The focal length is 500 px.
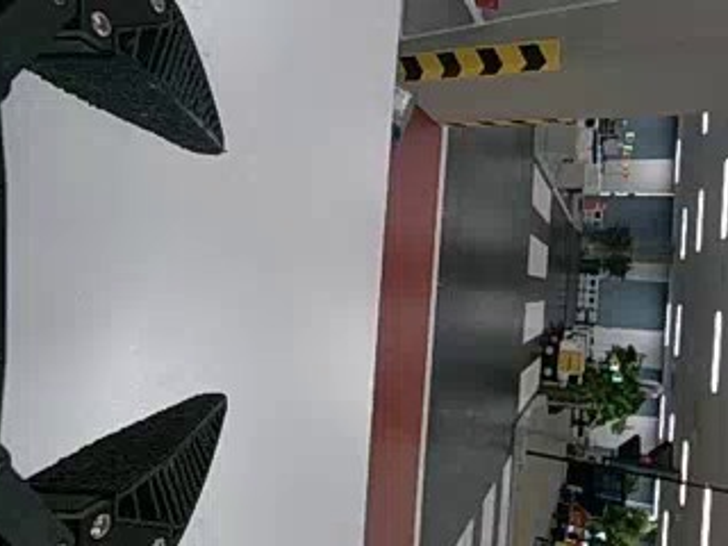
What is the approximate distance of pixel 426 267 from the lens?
10.146ft

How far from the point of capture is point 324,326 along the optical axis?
1.609 feet

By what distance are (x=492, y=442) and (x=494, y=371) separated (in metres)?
0.756

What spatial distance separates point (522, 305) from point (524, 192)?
4.879 feet

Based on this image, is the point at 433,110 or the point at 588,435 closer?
the point at 433,110

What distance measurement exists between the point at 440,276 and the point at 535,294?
4.563 metres

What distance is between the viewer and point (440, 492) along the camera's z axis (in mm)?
3637

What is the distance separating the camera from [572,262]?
11291 mm

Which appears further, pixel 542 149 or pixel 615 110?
pixel 542 149

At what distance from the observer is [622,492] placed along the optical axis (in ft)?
32.819

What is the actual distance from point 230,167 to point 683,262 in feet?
38.747

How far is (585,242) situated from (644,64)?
34.524 ft

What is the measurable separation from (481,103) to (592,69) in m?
0.657

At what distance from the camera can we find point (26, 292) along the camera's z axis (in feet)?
0.833

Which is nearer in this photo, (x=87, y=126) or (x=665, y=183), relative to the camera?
(x=87, y=126)

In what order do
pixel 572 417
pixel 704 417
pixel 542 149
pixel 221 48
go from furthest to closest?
pixel 572 417, pixel 704 417, pixel 542 149, pixel 221 48

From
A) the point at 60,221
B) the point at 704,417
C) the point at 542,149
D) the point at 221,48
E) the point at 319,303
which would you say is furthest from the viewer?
the point at 704,417

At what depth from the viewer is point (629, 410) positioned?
8.496 meters

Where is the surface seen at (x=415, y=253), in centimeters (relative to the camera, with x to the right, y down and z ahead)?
(30.7, -11.4, 289.5)

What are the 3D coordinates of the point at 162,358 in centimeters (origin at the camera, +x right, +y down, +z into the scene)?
(-12.5, 5.4, 32.5)

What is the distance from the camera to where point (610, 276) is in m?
11.458

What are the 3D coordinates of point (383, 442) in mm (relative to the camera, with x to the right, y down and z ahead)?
(109, 907, 2650)

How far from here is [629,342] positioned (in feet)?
37.257
